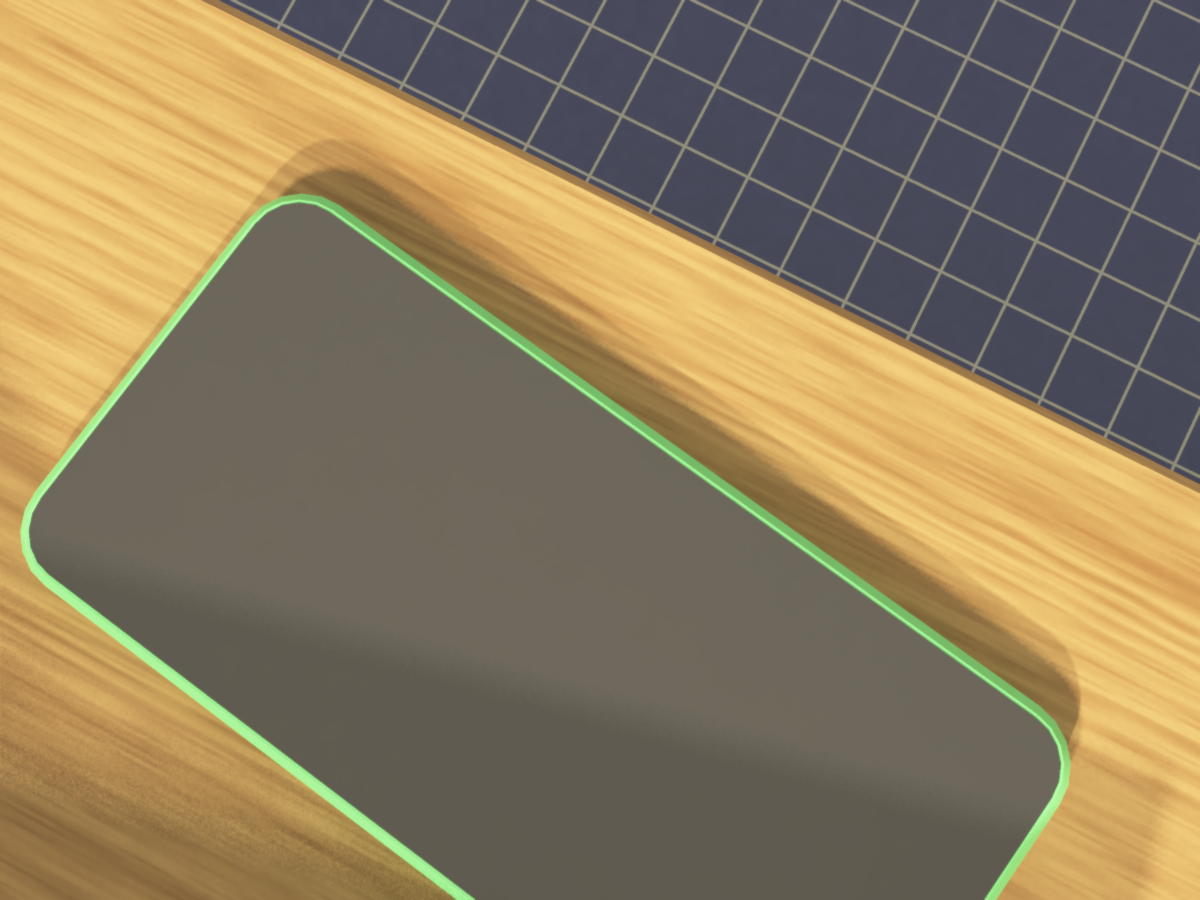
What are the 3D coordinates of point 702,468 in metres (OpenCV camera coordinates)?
(0.016, 0.003, 0.206)

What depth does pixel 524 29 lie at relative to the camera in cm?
102.1

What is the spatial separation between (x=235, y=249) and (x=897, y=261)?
841 millimetres

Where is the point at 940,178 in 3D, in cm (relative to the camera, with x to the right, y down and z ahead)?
(26.0, -20.8, 100.2)

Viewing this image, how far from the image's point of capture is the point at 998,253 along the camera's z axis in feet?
3.263

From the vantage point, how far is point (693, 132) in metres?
1.009

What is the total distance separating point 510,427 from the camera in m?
0.206

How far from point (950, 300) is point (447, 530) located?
84.7 cm

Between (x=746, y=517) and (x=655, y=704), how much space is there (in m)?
0.032

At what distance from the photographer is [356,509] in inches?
8.06

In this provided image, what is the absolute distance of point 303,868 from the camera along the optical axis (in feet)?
0.675

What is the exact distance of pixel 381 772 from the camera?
0.655 ft

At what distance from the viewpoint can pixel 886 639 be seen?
0.661 feet

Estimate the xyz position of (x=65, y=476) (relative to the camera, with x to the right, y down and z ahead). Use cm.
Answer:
(-8.4, 0.4, 20.6)

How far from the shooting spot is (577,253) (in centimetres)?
21.8

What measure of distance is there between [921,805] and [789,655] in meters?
0.030

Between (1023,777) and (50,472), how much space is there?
15.8 centimetres
